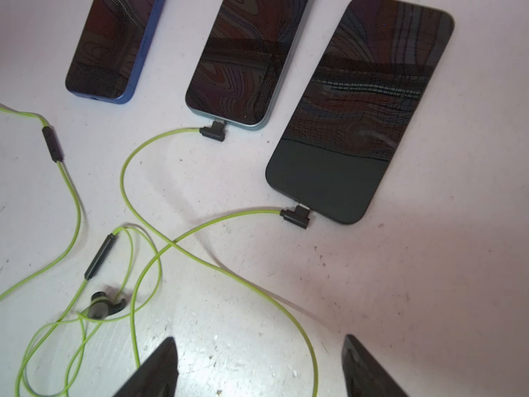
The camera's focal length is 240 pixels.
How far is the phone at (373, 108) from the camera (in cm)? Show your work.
Real size ≈ 7.3 cm
Edges: (311, 77), (407, 125)
Size in the image = sqrt((407 - 311)^2 + (125 - 77)^2) = 107 px
Depth = focal length * real size / size in the image = 240 * 7.3 / 107 = 16.4 cm
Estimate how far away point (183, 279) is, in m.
0.175
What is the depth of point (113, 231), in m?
0.188
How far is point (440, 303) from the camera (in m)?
0.141
